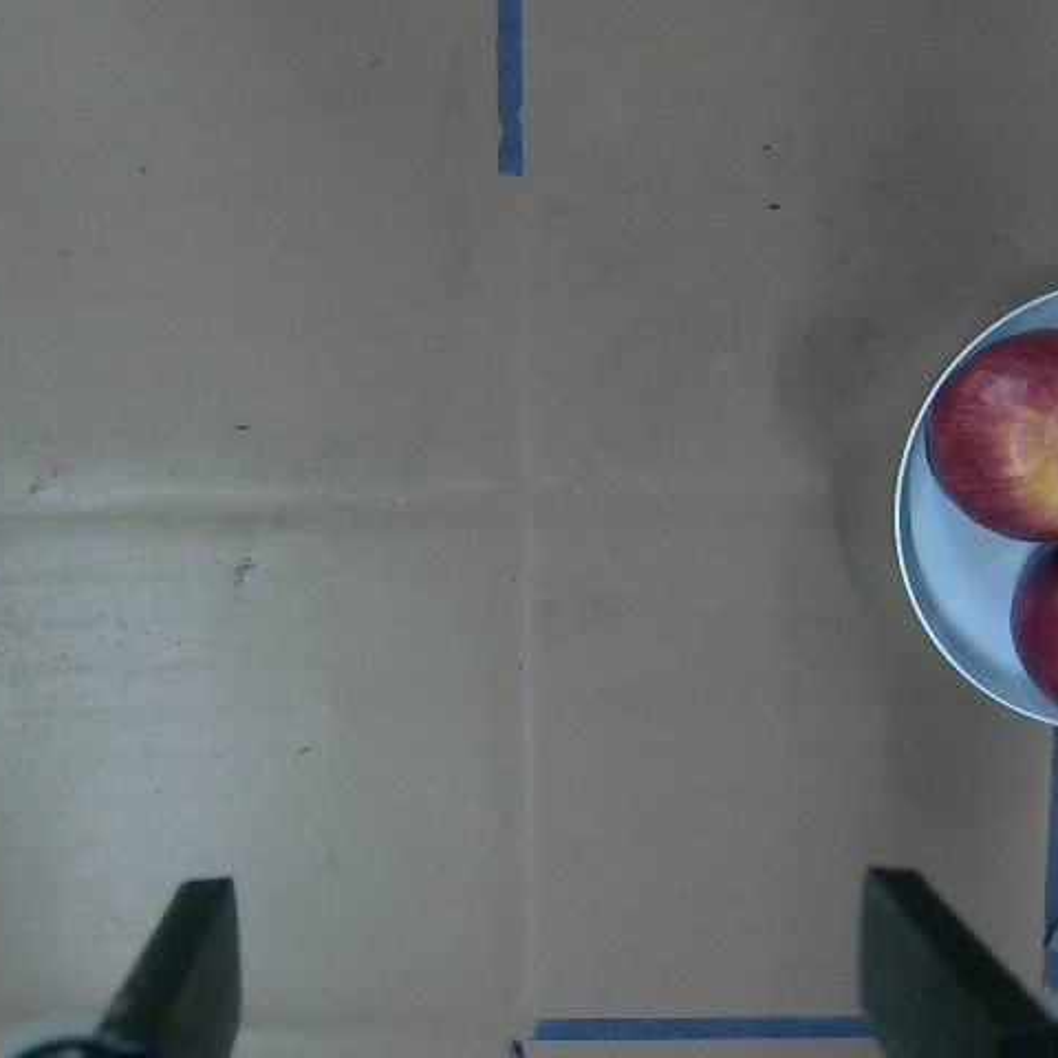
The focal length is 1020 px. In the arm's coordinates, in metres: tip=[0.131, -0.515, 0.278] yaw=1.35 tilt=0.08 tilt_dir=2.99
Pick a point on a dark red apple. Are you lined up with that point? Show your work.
Dark red apple: at (1048, 428)
Spot straight below the gripper: (505, 649)
Gap right in the image ≈ 0.191 m
Gap up in the image ≈ 0.085 m
Image right, in the arm's axes = (cos(yaw), sin(yaw)) = (cos(1.35), sin(1.35)) = (0.219, 0.976)
Image up, in the arm's axes = (-sin(yaw), cos(yaw)) = (-0.976, 0.219)
Move = gap right × image right + gap up × image up = 0.191 × (0.219, 0.976) + 0.085 × (-0.976, 0.219) = (-0.041, 0.205) m
Goal = tip + move = (0.131, -0.515) + (-0.041, 0.205) = (0.090, -0.310) m
Distance to move = √((-0.041)² + 0.205²) = 0.209 m
Lined up (within 0.02 m)? 0.209 ≥ 0.02, so no
